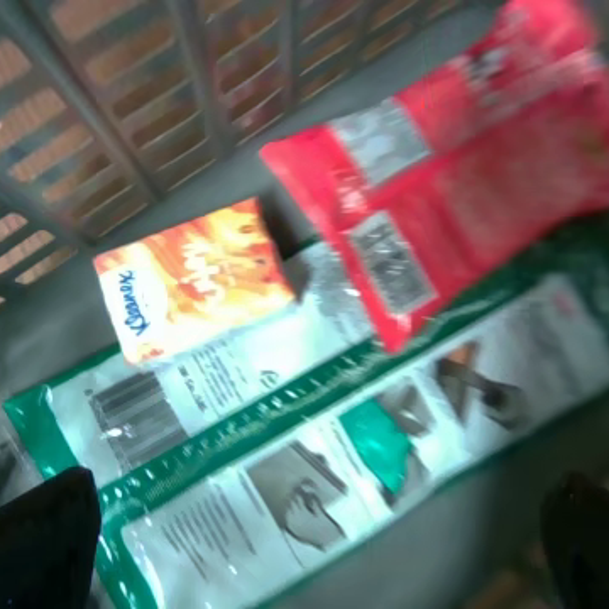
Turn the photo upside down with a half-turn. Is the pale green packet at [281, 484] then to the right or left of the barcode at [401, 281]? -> right
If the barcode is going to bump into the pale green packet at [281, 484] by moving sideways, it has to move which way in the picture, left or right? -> left
